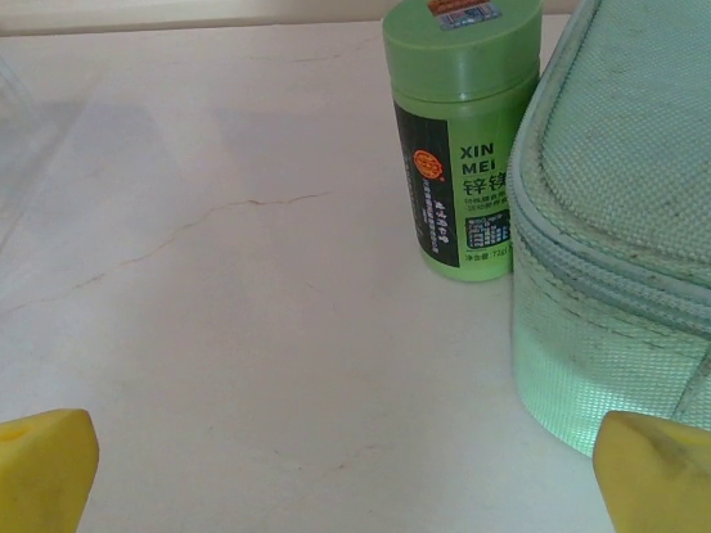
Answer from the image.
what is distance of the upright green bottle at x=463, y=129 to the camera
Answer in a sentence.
That's 163 millimeters.
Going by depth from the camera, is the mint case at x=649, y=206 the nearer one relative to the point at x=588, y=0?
Yes
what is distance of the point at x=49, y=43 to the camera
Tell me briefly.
580 millimeters, roughly.
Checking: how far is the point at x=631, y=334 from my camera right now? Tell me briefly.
About 114 millimeters from the camera.
